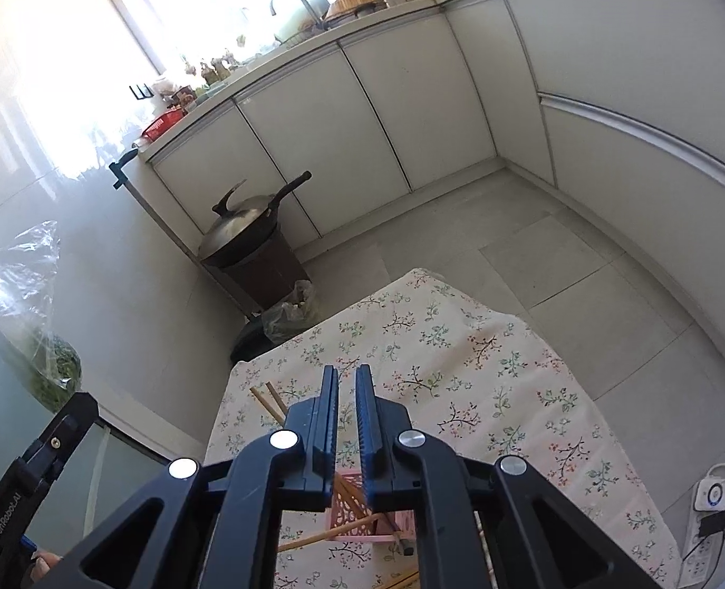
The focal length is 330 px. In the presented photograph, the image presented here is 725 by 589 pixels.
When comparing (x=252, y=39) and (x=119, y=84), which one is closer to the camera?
(x=119, y=84)

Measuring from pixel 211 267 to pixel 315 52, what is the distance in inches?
31.02

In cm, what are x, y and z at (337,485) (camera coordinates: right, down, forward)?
(-2.2, 18.9, 28.1)

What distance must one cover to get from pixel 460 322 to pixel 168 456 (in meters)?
0.569

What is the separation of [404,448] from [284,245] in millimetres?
1049

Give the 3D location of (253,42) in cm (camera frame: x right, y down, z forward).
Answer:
(-52.1, -125.6, 118.7)

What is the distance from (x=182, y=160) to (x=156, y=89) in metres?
0.666

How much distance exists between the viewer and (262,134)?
0.992 m

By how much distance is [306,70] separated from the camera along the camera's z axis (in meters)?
0.883

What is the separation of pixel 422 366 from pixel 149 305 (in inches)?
29.00

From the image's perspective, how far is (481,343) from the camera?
44.3 cm

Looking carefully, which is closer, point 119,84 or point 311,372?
point 311,372

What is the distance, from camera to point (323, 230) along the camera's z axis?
1279 millimetres

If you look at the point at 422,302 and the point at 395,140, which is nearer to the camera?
the point at 422,302

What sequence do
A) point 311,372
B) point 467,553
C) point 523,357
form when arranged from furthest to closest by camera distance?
point 311,372 > point 523,357 > point 467,553

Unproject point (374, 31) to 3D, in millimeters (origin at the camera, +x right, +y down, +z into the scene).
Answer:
(55, -881, 824)

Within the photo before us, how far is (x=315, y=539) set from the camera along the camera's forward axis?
0.749 feet

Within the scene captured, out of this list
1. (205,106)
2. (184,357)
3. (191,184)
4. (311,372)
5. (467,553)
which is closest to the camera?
(467,553)

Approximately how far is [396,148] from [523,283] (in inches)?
26.33

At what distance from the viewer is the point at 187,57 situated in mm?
1163

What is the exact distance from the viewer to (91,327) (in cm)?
52.2

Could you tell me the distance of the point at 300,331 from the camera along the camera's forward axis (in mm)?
929

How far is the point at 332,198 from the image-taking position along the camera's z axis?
1199 millimetres
